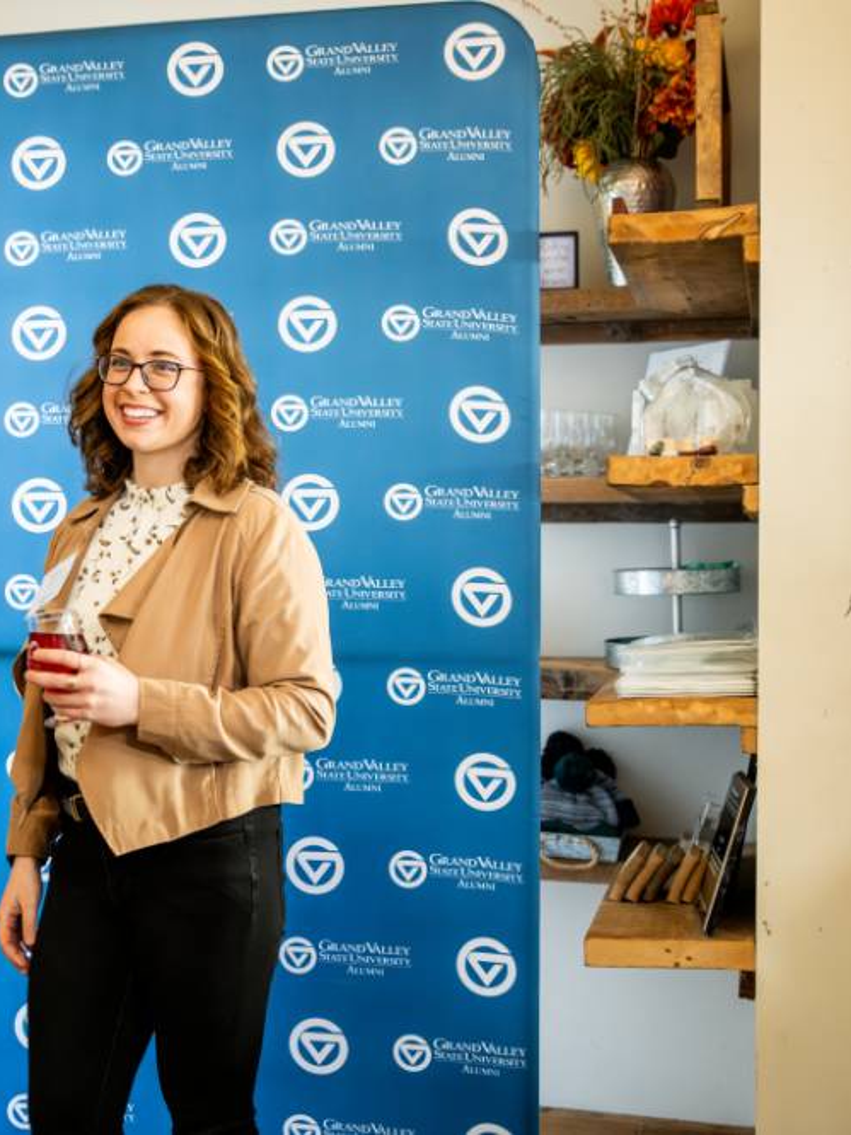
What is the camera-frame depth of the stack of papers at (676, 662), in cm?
232.2
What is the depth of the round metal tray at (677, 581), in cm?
269.1
